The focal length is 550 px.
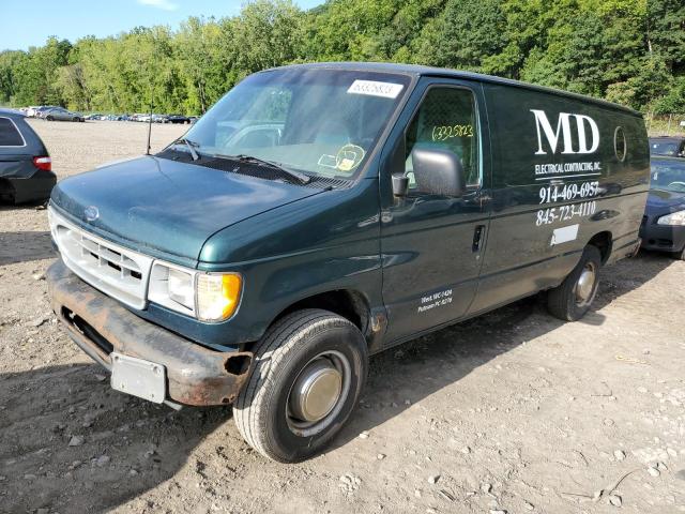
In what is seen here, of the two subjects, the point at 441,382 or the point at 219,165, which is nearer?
the point at 219,165

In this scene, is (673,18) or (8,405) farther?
(673,18)

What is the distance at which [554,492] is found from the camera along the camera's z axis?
10.2ft

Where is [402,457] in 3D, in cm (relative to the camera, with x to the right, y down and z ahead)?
(36, 120, 326)

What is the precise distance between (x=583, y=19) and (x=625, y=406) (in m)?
71.6

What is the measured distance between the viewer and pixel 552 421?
12.6ft

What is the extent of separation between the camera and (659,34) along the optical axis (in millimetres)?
63344

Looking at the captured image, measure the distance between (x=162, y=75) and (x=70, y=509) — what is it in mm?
66868

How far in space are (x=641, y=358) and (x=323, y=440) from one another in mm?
3405

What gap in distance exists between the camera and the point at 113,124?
5878 cm

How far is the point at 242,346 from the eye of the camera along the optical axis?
276cm

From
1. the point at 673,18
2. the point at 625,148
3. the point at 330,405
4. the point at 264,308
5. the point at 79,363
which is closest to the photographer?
the point at 264,308

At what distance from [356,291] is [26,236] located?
6.10 metres

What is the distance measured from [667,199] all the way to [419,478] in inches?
313

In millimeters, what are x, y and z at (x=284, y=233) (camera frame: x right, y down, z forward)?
(-285, -112, 2662)

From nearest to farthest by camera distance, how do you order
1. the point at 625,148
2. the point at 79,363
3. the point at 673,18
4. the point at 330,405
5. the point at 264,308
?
the point at 264,308, the point at 330,405, the point at 79,363, the point at 625,148, the point at 673,18

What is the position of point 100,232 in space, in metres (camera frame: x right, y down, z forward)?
(-1.30, -0.13, 2.93)

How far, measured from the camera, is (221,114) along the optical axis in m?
4.01

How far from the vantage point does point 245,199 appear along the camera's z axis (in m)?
2.82

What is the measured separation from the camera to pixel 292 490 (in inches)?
114

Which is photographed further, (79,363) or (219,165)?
(79,363)

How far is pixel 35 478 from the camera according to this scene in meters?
2.81

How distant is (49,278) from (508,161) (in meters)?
3.26
